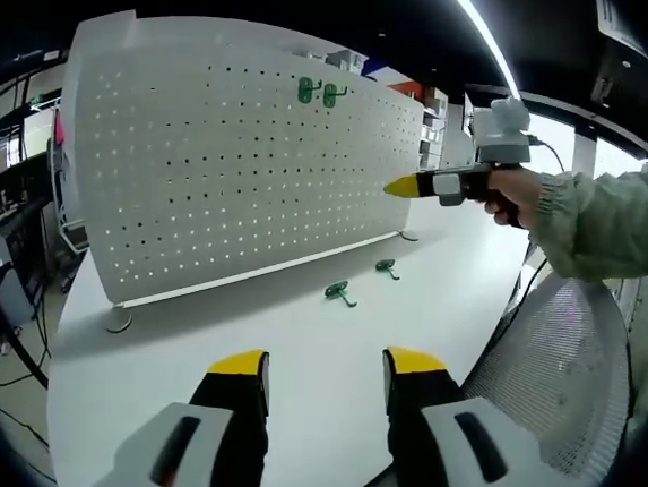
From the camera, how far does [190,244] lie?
315mm

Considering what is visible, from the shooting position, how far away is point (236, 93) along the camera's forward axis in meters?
0.267

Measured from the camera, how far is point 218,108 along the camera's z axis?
262 mm

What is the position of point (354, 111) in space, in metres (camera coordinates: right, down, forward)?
(0.058, -0.247, 0.400)

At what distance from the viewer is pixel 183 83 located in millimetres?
216

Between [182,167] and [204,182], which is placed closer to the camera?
[182,167]

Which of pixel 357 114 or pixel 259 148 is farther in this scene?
pixel 357 114

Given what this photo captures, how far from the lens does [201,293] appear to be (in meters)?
0.343

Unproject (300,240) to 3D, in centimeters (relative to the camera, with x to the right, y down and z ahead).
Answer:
(-4.4, -0.5, 44.6)

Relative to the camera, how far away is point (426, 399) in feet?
0.219

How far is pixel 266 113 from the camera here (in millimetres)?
308

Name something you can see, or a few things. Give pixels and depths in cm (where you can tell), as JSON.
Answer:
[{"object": "green sleeve", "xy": [603, 229]}, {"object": "white bench", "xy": [309, 359], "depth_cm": 26.0}]

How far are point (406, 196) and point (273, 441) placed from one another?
0.986 feet

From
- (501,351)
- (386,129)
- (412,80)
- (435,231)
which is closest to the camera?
(501,351)

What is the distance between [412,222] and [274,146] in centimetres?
57.6

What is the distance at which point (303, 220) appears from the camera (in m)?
0.432

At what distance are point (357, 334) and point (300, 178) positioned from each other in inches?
10.32

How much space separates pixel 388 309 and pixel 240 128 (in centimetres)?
34.9
